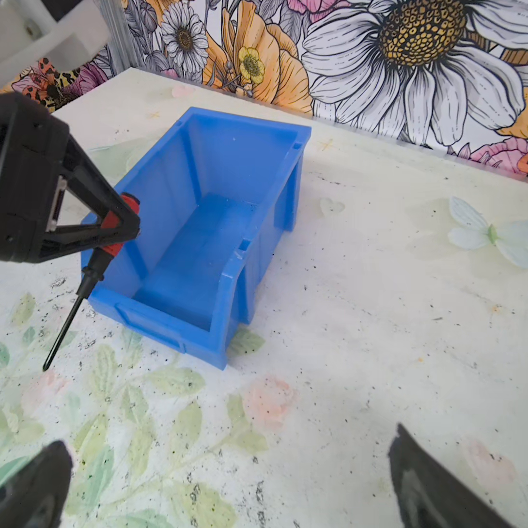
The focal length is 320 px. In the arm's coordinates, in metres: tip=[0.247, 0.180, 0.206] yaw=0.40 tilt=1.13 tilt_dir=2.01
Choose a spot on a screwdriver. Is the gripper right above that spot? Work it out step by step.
Screwdriver: pixel (89, 284)
Spot straight below the gripper: (251, 508)
Offset right in the picture ≈ -0.108 m
Offset up in the picture ≈ 0.119 m
Picture right, in the arm's axes = (cos(yaw), sin(yaw)) = (cos(0.40), sin(0.40)) = (0.921, 0.389)
Picture up, in the arm's axes = (-sin(yaw), cos(yaw)) = (-0.389, 0.921)
Move = offset right × picture right + offset up × picture up = -0.108 × (0.921, 0.389) + 0.119 × (-0.389, 0.921) = (-0.146, 0.068) m
Target = tip + move = (0.247, 0.180) + (-0.146, 0.068) = (0.101, 0.248) m
Length of the move = √((-0.146)² + 0.068²) = 0.161 m
Lined up (within 0.02 m)? 0.161 ≥ 0.02, so no
